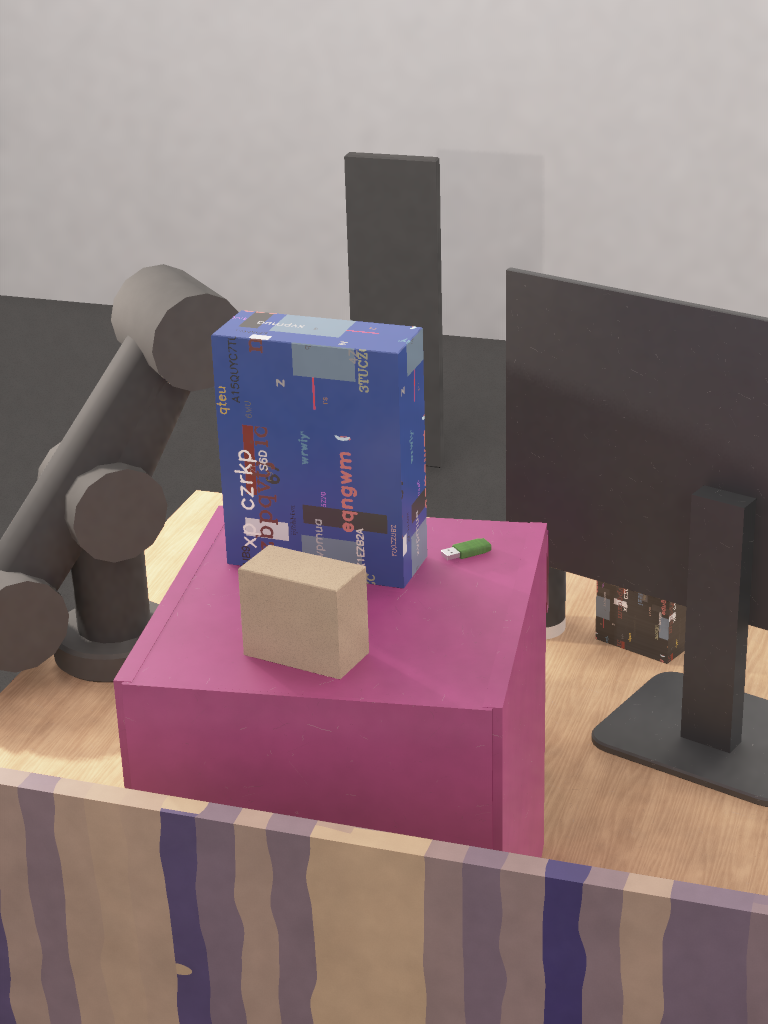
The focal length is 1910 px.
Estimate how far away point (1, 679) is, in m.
3.725
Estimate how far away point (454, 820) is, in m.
1.417
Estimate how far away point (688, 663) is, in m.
1.889
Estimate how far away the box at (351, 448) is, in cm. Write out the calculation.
True span: about 16.6 cm
Opposite edges: (219, 451), (424, 447)
Apparent span = sqrt((424 - 219)^2 + (451 - 447)^2) = 205 px
Depth = focal length * true span / apparent span = 1910 * 16.6 / 205 = 154.7 cm
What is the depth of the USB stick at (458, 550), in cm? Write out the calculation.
True span: about 4.2 cm
Opposite edges: (442, 555), (489, 543)
Apparent span = sqrt((489 - 442)^2 + (555 - 543)^2) = 49 px
Depth = focal length * true span / apparent span = 1910 * 4.2 / 49 = 163.7 cm
